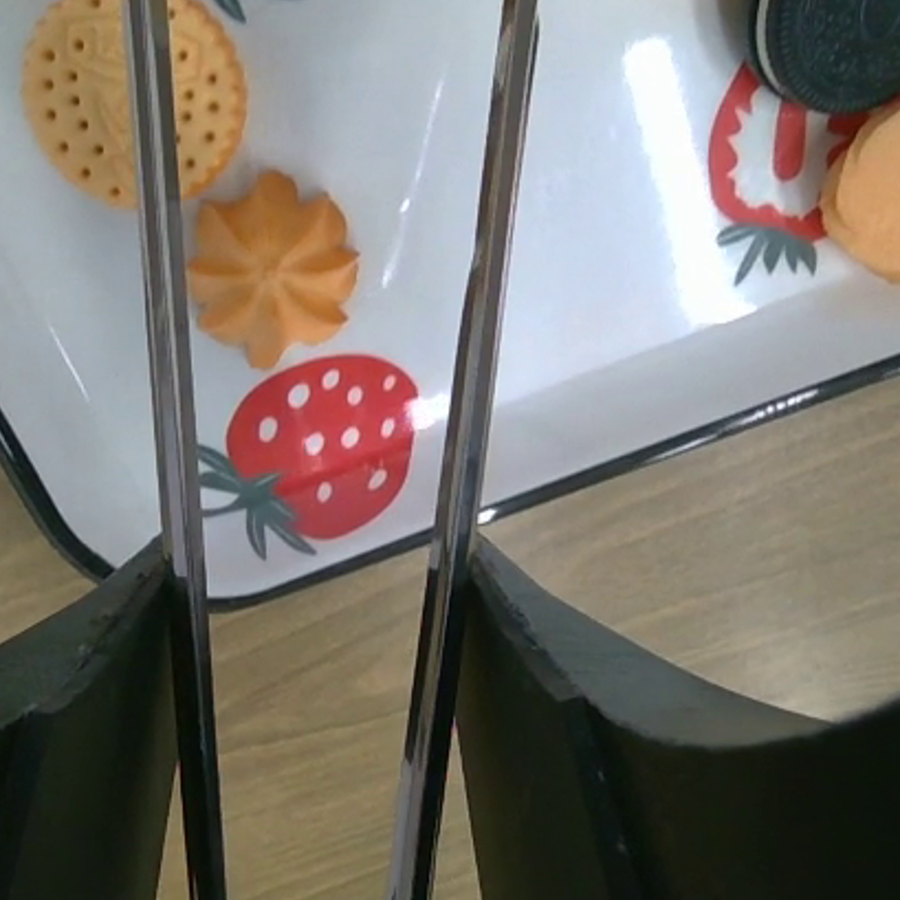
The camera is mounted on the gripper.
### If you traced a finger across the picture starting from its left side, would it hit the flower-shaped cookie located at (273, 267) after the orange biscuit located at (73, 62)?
yes

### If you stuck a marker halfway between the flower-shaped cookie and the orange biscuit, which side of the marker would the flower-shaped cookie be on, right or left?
right

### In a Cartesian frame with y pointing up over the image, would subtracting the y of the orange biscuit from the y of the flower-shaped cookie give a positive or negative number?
negative

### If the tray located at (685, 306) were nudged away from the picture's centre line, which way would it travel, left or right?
right

